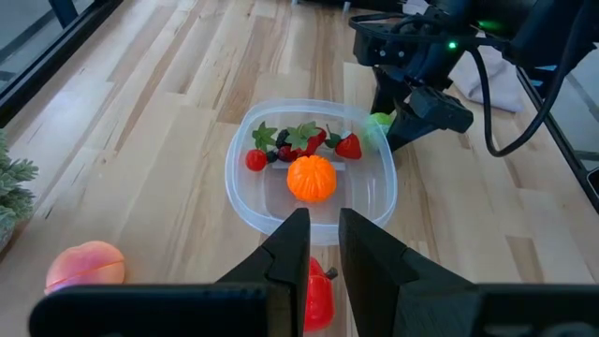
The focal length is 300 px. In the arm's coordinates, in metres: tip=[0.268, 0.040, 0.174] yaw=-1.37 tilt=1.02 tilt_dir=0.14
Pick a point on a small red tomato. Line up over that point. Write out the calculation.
Small red tomato: pixel (256, 160)
Where the gripper would land: (292, 332)
Error right in the image ~ -0.046 m
Error up in the image ~ 0.170 m
Image right, in the arm's axes = (cos(yaw), sin(yaw)) = (cos(-1.37), sin(-1.37)) = (0.199, -0.980)
Image up, in the arm's axes = (-sin(yaw), cos(yaw)) = (0.980, 0.199)
Move = error right * image right + error up * image up = -0.046 * (0.199, -0.980) + 0.170 * (0.980, 0.199) = (0.157, 0.079) m
Goal = tip + move = (0.268, 0.040) + (0.157, 0.079) = (0.425, 0.119) m
Distance to move = sqrt(0.157**2 + 0.079**2) = 0.176 m
Lined up before moving (within 0.02 m)? 0.176 >= 0.02, so no
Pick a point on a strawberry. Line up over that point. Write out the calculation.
Strawberry: pixel (349, 146)
Where the gripper would land: (292, 332)
Error right in the image ~ 0.060 m
Error up in the image ~ 0.192 m
Image right, in the arm's axes = (cos(yaw), sin(yaw)) = (cos(-1.37), sin(-1.37)) = (0.199, -0.980)
Image up, in the arm's axes = (-sin(yaw), cos(yaw)) = (0.980, 0.199)
Move = error right * image right + error up * image up = 0.060 * (0.199, -0.980) + 0.192 * (0.980, 0.199) = (0.200, -0.021) m
Goal = tip + move = (0.268, 0.040) + (0.200, -0.021) = (0.468, 0.019) m
Distance to move = sqrt(0.200**2 + (-0.021)**2) = 0.201 m
Lined up before moving (within 0.02 m)? 0.201 >= 0.02, so no
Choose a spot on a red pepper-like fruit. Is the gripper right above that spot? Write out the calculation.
Red pepper-like fruit: pixel (318, 292)
Where the gripper would land: (292, 332)
Error right in the image ~ 0.018 m
Error up in the image ~ 0.022 m
Image right, in the arm's axes = (cos(yaw), sin(yaw)) = (cos(-1.37), sin(-1.37)) = (0.199, -0.980)
Image up, in the arm's axes = (-sin(yaw), cos(yaw)) = (0.980, 0.199)
Move = error right * image right + error up * image up = 0.018 * (0.199, -0.980) + 0.022 * (0.980, 0.199) = (0.025, -0.013) m
Goal = tip + move = (0.268, 0.040) + (0.025, -0.013) = (0.293, 0.027) m
Distance to move = sqrt(0.025**2 + (-0.013)**2) = 0.028 m
Lined up (within 0.02 m)? 0.028 >= 0.02, so no
